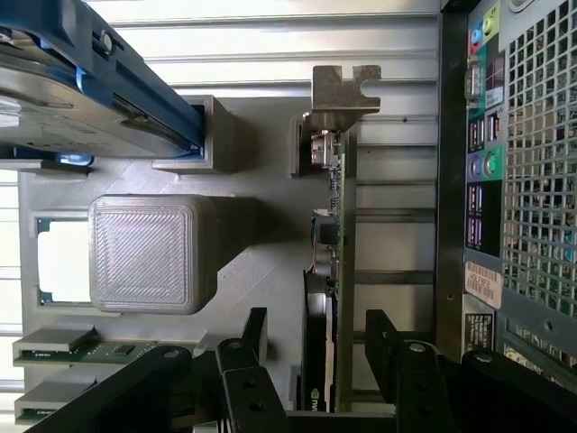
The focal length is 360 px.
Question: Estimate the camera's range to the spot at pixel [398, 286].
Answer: About 22.5 cm from the camera.

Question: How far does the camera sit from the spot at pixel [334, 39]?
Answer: Somewhere near 22.1 cm.

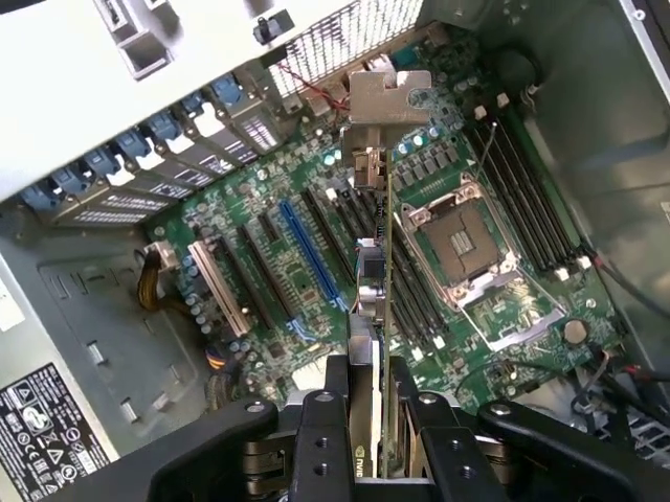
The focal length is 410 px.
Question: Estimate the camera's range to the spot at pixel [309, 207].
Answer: About 33.7 cm from the camera.

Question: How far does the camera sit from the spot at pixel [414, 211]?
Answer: Somewhere near 34.2 cm.

